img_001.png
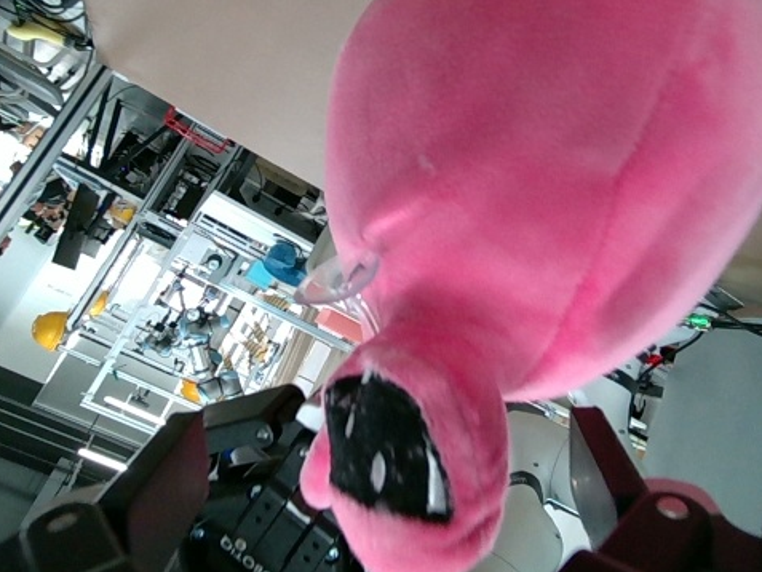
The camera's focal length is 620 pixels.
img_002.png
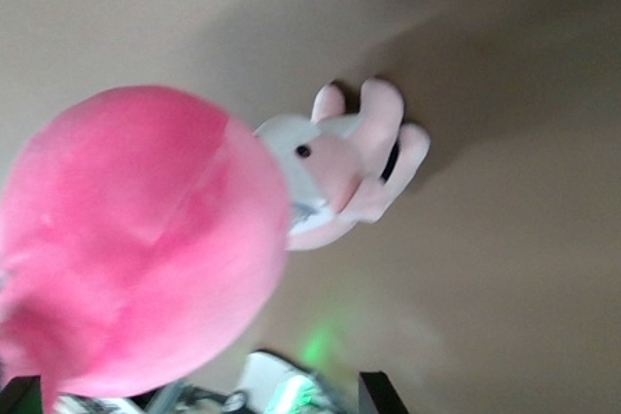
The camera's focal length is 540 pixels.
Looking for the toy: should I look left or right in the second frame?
left
